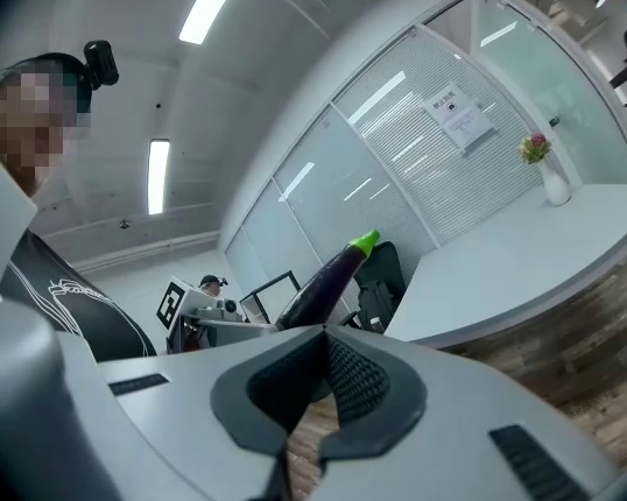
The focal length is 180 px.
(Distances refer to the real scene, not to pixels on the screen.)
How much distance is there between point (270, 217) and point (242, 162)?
109.3cm

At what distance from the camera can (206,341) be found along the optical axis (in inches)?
7.17

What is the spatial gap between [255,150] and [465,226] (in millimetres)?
2682

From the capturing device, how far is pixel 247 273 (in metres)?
3.22

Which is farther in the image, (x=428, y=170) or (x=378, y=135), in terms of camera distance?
(x=378, y=135)

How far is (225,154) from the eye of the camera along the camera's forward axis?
2867 millimetres

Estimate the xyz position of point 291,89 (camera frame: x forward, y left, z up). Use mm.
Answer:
(1691, 308, 1967)

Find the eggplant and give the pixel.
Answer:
(330, 281)

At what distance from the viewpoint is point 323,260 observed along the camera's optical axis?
6.568 ft

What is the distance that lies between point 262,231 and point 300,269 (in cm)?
85.4

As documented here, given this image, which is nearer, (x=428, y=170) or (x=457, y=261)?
(x=457, y=261)

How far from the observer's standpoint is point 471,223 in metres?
1.01

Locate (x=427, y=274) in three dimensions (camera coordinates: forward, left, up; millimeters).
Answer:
(889, -648, -143)

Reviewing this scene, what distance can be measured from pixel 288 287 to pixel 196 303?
4.776ft

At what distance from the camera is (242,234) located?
117.80 inches

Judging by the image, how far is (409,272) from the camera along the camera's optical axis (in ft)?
4.64

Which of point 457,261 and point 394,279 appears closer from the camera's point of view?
point 457,261

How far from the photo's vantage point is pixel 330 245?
74.30 inches
